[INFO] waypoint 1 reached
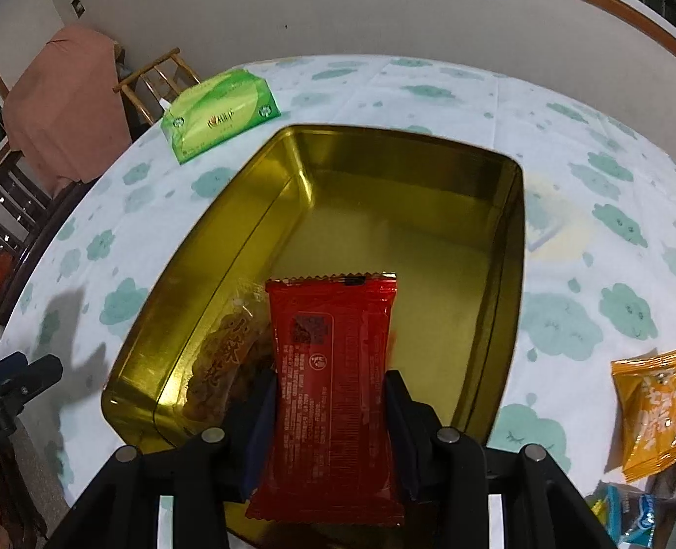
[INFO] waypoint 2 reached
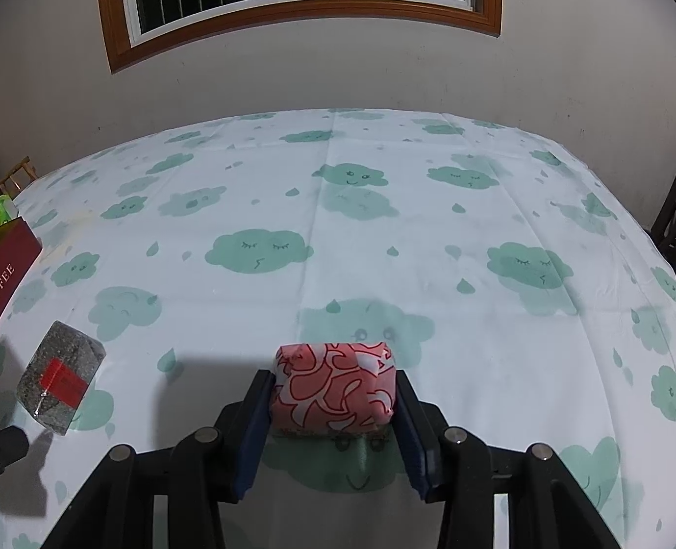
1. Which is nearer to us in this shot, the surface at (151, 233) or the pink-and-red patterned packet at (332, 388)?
The nearer to the camera, of the surface at (151, 233) and the pink-and-red patterned packet at (332, 388), is the pink-and-red patterned packet at (332, 388).
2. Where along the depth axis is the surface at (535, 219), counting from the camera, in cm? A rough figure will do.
The z-distance from the camera to the surface at (535, 219) is 22 centimeters.
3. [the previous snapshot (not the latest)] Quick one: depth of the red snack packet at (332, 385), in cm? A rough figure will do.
The distance between the lens and the red snack packet at (332, 385) is 11 centimeters.
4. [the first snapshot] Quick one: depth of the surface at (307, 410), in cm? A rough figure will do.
The estimated depth of the surface at (307, 410) from the camera is 10 centimeters.
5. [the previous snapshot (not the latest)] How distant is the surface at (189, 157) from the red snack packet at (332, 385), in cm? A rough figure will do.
Measured in 3D, the distance from the red snack packet at (332, 385) to the surface at (189, 157) is 32 centimeters.
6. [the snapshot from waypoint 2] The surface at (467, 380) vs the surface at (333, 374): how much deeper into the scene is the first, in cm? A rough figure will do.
Along the optical axis, the surface at (467, 380) is offset behind the surface at (333, 374) by 2 centimeters.
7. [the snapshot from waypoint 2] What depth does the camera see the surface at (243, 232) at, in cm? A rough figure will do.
Judging by eye, the surface at (243, 232) is 20 centimeters from the camera.
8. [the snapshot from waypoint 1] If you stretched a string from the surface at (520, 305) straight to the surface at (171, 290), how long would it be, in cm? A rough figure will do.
The straight-line distance between the surface at (520, 305) and the surface at (171, 290) is 18 centimeters.
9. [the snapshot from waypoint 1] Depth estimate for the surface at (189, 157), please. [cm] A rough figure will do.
Looking through the camera, the surface at (189, 157) is about 30 centimeters away.
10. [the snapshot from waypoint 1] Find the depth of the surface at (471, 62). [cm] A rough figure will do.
The estimated depth of the surface at (471, 62) from the camera is 78 centimeters.
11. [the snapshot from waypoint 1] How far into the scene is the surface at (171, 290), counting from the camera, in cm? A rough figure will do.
The surface at (171, 290) sits 16 centimeters from the camera.
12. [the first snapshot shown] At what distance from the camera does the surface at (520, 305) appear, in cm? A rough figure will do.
The range from the camera to the surface at (520, 305) is 11 centimeters.
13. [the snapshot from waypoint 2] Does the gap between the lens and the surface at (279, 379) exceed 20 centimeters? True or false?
False
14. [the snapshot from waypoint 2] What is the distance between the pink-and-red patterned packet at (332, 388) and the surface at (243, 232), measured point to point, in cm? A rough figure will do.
As the crow flies, the pink-and-red patterned packet at (332, 388) to the surface at (243, 232) is 14 centimeters.
